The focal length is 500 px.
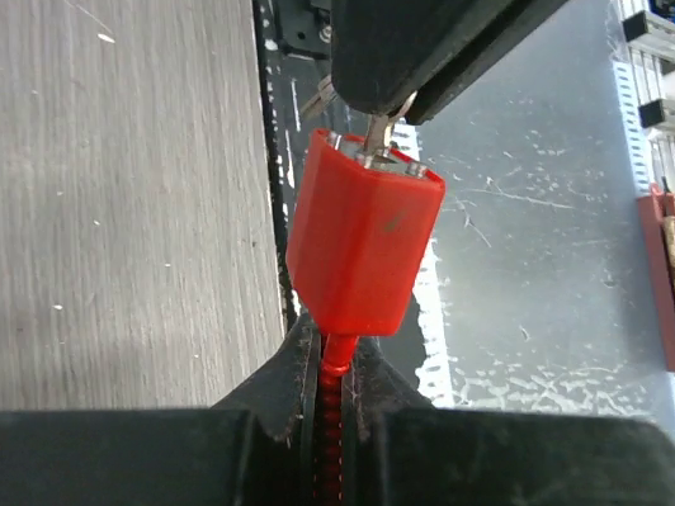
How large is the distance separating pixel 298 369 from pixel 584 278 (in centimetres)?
47.9

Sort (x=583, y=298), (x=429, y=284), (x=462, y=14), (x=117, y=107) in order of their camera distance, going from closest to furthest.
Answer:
(x=462, y=14), (x=117, y=107), (x=429, y=284), (x=583, y=298)

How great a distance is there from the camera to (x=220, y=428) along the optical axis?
33 mm

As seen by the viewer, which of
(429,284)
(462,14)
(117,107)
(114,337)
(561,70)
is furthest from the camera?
(561,70)

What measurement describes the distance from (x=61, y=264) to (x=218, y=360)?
0.332ft

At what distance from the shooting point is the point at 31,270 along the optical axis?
9.91 inches

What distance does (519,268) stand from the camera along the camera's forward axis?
45.1 centimetres

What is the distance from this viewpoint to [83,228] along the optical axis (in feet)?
0.880

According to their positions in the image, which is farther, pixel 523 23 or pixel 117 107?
pixel 117 107

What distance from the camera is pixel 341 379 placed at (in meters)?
0.096

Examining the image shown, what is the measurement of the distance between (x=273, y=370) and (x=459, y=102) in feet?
1.318

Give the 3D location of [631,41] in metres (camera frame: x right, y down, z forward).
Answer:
(0.372, -0.268, 0.636)

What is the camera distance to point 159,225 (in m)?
0.290

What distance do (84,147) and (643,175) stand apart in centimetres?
60.7

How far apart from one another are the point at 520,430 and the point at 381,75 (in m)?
0.064

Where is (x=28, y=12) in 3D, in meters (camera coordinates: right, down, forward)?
(-0.169, -0.132, 0.273)

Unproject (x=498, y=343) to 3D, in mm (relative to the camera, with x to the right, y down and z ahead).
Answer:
(136, 77, 419)

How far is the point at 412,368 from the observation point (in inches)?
14.45

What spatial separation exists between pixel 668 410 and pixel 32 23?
67.1 cm

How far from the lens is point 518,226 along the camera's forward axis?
459mm

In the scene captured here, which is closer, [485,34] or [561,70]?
[485,34]

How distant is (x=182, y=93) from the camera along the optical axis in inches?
12.29

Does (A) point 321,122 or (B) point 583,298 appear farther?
(B) point 583,298
